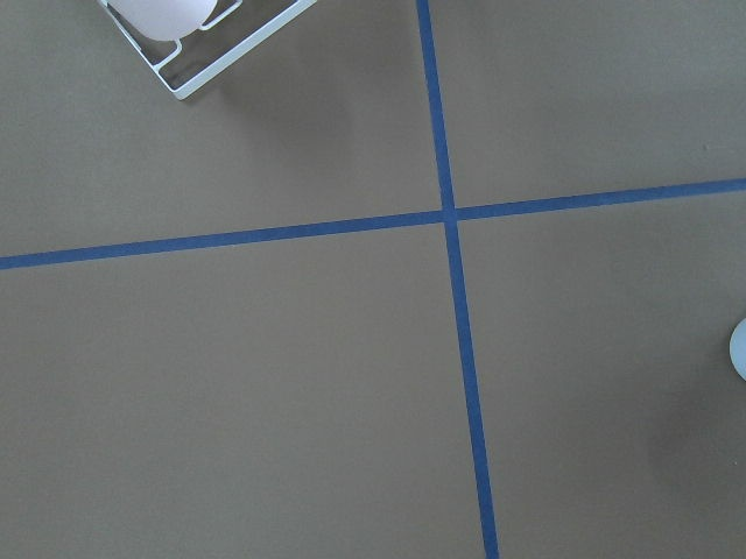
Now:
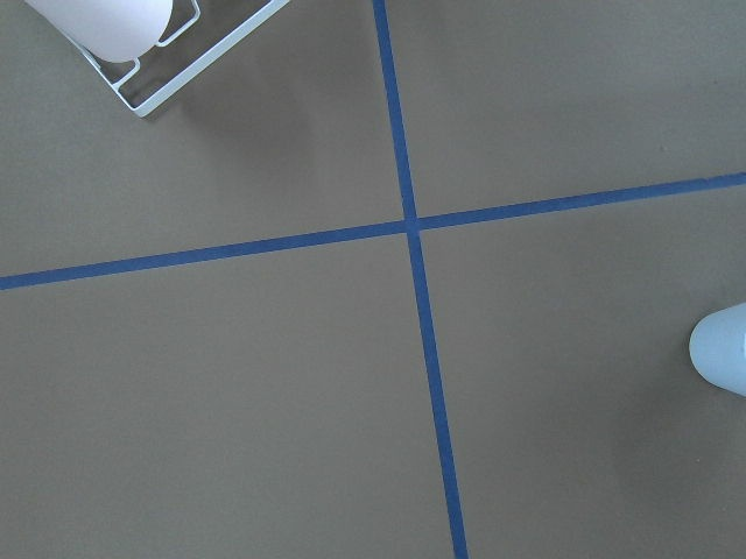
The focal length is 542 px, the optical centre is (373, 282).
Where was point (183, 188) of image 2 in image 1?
[219, 170]
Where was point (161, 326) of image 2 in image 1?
[192, 309]
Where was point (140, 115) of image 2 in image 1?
[179, 98]
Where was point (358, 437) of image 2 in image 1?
[389, 428]
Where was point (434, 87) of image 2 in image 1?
[474, 79]
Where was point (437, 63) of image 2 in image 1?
[479, 55]
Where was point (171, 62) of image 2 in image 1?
[213, 46]
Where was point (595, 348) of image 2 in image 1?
[633, 346]
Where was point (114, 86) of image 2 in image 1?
[155, 68]
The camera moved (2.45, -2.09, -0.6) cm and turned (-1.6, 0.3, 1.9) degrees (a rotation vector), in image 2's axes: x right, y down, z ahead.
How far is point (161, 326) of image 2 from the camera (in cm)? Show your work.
Same point in image 1: (192, 309)
Lens distortion: small
With the camera's turn undone = (192, 309) rotated by (1.6, -0.3, -1.9) degrees = (190, 300)
Disparity in x = 190 − 161 = 29 px
Pixels from centre = 190 − 373 = -183 px
Depth = (focal length × move right − pixels from centre × move ahead) / disparity = (542 × 2.45 − (-183) × (-0.6)) / 29 = (1327.9 − 109.8) / 29 = 1218.1 / 29 = 42.0 cm
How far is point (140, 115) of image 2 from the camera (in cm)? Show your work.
Same point in image 1: (179, 98)
Lens distortion: small
With the camera's turn undone = (179, 98) rotated by (1.6, -0.3, -1.9) degrees = (168, 87)
Disparity in x = 168 − 140 = 28 px
Pixels from centre = 168 − 373 = -205 px
Depth = (focal length × move right − pixels from centre × move ahead) / disparity = (542 × 2.45 − (-205) × (-0.6)) / 28 = (1327.9 − 123) / 28 = 1204.9 / 28 = 43.0 cm
